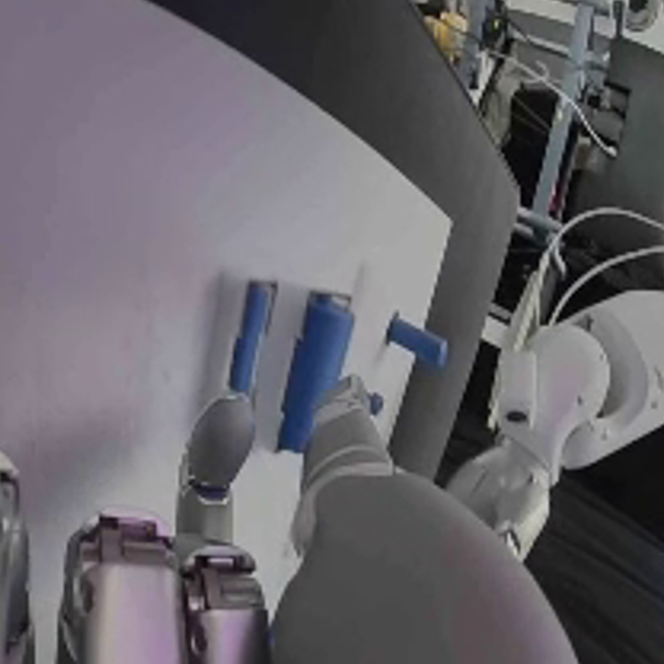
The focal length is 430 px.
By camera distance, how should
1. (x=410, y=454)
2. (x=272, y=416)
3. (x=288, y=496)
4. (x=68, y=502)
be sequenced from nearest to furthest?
(x=68, y=502), (x=272, y=416), (x=288, y=496), (x=410, y=454)

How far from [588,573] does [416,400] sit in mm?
1862

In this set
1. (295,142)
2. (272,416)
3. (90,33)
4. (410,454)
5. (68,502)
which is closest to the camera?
(90,33)

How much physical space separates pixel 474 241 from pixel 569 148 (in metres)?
1.235

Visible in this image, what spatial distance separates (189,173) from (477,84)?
1.551 metres

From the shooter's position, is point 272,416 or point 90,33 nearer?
point 90,33

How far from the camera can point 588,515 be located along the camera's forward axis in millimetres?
2203

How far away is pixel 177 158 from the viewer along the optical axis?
13.6 cm

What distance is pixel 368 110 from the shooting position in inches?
9.18

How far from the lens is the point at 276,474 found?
24.5 centimetres

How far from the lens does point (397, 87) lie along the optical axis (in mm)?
255

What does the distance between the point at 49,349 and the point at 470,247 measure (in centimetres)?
45.8

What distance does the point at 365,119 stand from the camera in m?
0.232

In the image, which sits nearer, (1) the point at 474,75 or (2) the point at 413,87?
(2) the point at 413,87

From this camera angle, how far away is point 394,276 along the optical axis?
309 mm

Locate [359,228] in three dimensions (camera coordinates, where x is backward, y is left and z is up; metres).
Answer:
(-0.249, -0.016, 0.047)

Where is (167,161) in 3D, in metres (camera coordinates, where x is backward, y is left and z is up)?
(-0.133, 0.051, 0.047)

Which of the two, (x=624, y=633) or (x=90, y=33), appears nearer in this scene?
(x=90, y=33)

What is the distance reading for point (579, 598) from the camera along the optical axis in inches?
59.63

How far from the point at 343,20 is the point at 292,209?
8.0cm

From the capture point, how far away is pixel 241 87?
15.2cm

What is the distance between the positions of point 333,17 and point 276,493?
0.209 metres

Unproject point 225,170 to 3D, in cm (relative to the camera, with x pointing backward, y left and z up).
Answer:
(-15.5, 3.7, 4.9)
